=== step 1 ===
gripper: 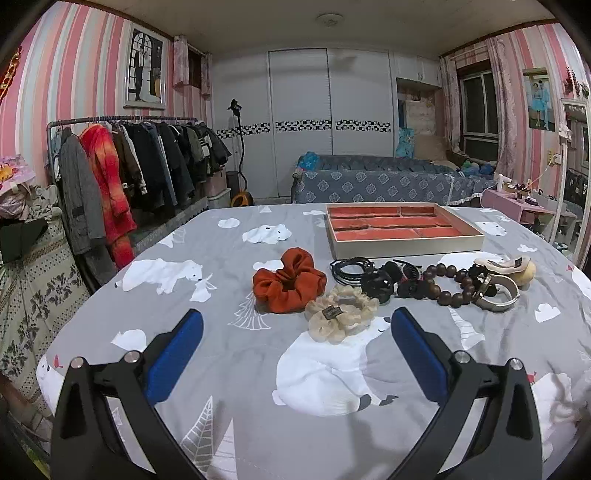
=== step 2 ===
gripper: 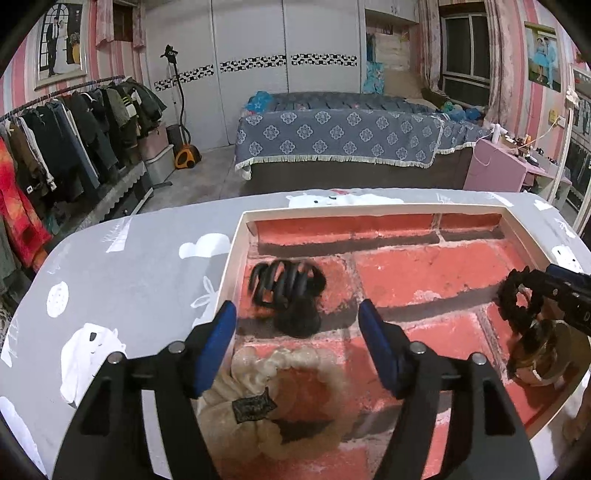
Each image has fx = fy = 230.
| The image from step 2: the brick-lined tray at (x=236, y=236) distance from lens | 184 mm |
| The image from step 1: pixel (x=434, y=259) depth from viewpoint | 358 mm |
